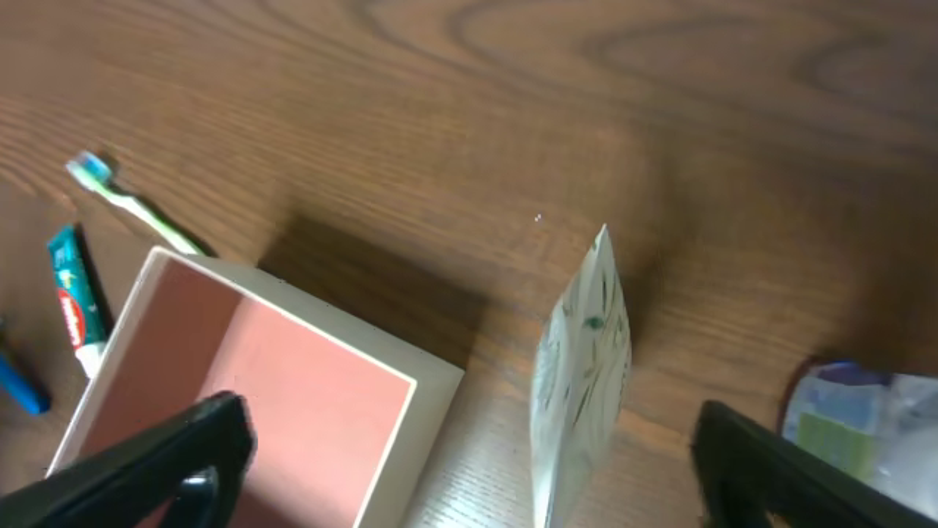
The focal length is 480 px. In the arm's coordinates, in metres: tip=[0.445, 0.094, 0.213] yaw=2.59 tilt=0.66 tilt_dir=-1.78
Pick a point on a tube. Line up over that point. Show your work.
Tube: at (582, 382)
Spot straight below the gripper: (552, 380)
Offset right in the image ≈ 0.023 m
Offset up in the image ≈ 0.010 m
Image right, in the arm's axes = (cos(yaw), sin(yaw)) = (cos(2.59), sin(2.59)) = (-0.852, 0.524)
Image up, in the arm's axes = (-sin(yaw), cos(yaw)) = (-0.524, -0.852)
Move = offset right * image right + offset up * image up = 0.023 * (-0.852, 0.524) + 0.010 * (-0.524, -0.852) = (-0.025, 0.004) m
Goal = tip + move = (0.445, 0.094) + (-0.025, 0.004) = (0.420, 0.098) m
Length of the move = sqrt((-0.025)^2 + 0.004^2) = 0.025 m
Lined up before moving (within 0.02 m)? 0.025 >= 0.02, so no
